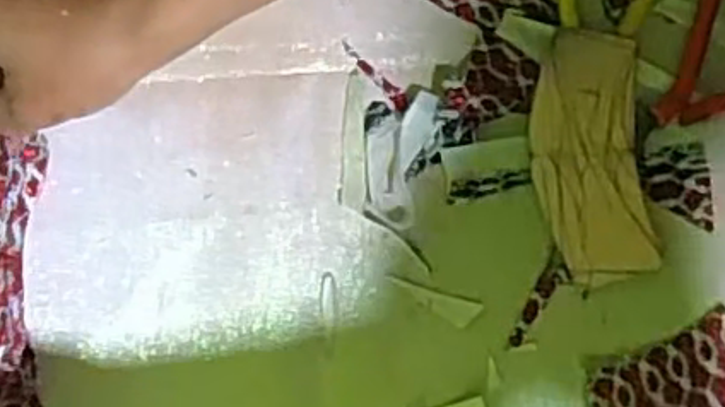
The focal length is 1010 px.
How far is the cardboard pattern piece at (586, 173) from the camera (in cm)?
54.7
